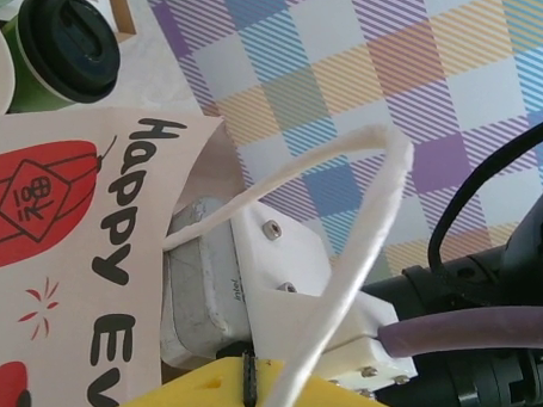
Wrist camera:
Prompt: Pixel (301, 316) is how far from the takeout coffee located at (69, 39)? A rough figure will do.
Response: 0.32m

Prompt: Estimate how far from the lens pixel (464, 71) is. A rough figure will do.
Response: 0.68m

Prompt: How far does pixel (491, 293) lie from the point of view of this shot? A rough figure will do.
Response: 0.16m

Prompt: Could you estimate how far the takeout coffee located at (69, 39) is from the camera? A rough figure will do.
Response: 0.34m

Prompt: Check which of pixel (134, 374) and pixel (443, 74) is farther from the camera.
Response: pixel (443, 74)

Prompt: How far apart, point to point, are pixel (443, 74) and pixel (190, 308)? A rough figure will do.
Response: 0.67m

Prompt: Tell me how far into the scene pixel (301, 316) sits, measured from the camera. A rough figure will do.
Response: 0.11m

Prompt: Which has more distance from the camera: pixel (190, 308) or pixel (349, 94)?
Response: pixel (349, 94)

